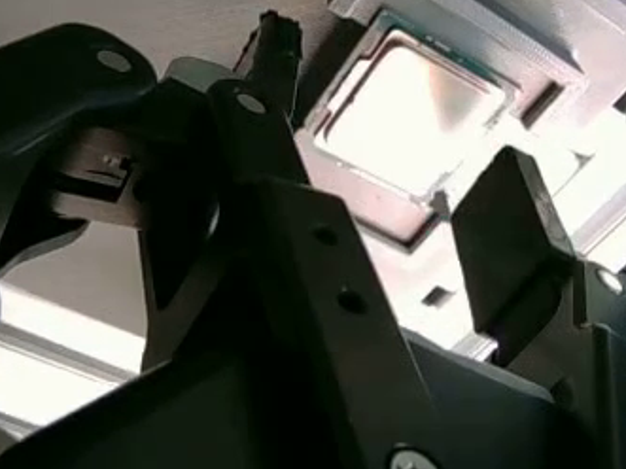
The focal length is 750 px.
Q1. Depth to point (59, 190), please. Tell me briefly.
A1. Point (59, 190) lies at roughly 0.111 m from the camera.

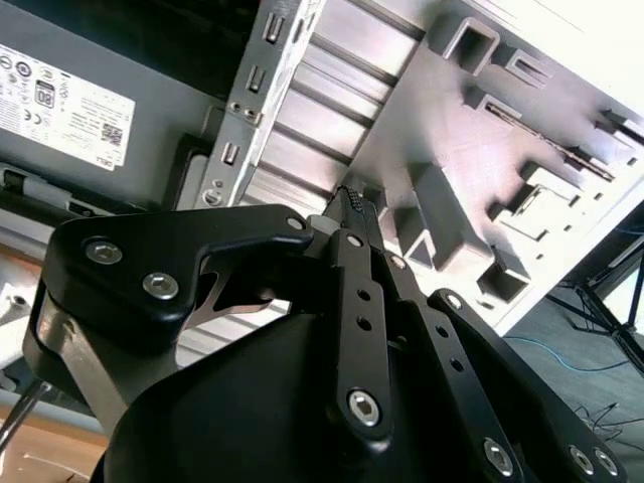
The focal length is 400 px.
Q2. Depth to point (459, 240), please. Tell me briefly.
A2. Point (459, 240) lies at roughly 0.249 m from the camera.

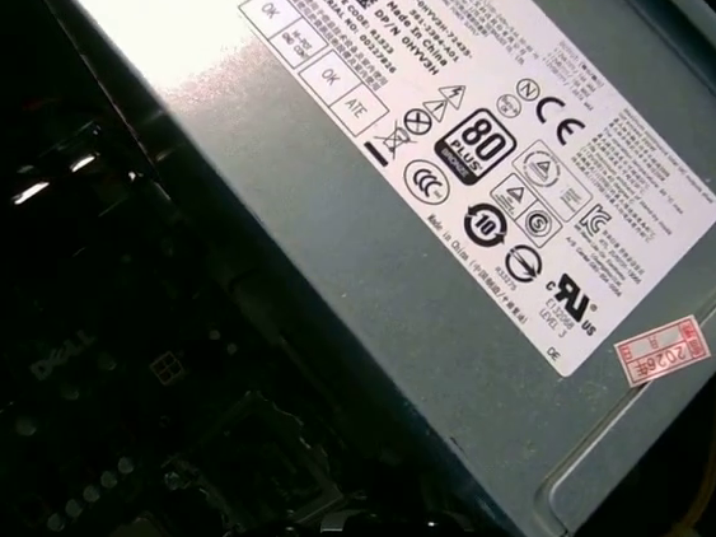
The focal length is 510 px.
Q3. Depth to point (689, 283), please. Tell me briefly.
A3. Point (689, 283) lies at roughly 0.081 m from the camera.

